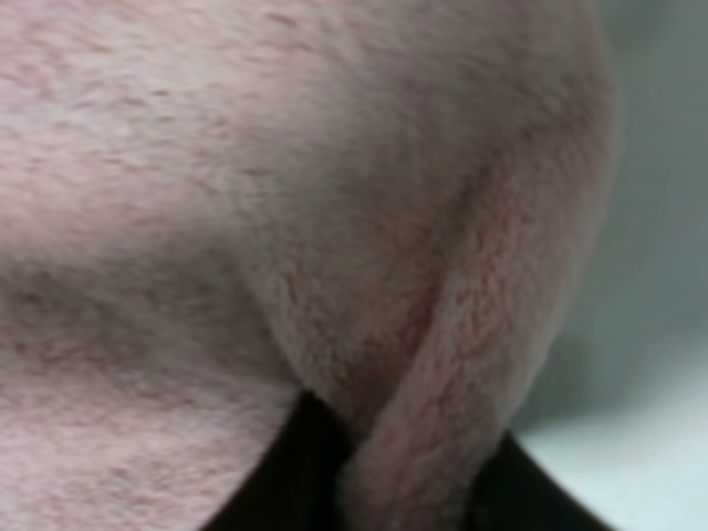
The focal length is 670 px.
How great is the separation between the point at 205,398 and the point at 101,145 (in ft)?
0.14

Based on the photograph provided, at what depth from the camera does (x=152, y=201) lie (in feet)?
0.32

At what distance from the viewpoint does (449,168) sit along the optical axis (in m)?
0.10

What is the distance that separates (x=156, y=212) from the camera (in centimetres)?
9.9

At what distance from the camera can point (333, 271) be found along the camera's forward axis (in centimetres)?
10.2

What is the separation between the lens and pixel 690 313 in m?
0.11

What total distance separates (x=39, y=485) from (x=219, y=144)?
6.8 cm

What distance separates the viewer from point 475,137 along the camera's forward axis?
9.5 cm

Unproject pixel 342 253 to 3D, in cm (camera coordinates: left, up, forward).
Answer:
(0.2, 0.1, 10.2)

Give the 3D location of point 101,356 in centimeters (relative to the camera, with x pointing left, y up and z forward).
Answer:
(4.1, -1.5, 11.0)

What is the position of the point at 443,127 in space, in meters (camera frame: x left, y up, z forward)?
(-0.013, 0.019, 0.096)

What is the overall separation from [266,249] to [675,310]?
0.07 meters

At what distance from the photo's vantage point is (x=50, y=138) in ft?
0.32

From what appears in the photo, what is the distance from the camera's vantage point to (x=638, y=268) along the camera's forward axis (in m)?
0.10

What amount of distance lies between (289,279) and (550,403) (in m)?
0.05

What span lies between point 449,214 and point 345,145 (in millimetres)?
18

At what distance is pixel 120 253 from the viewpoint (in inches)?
4.01

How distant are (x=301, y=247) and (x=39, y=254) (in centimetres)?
4.0
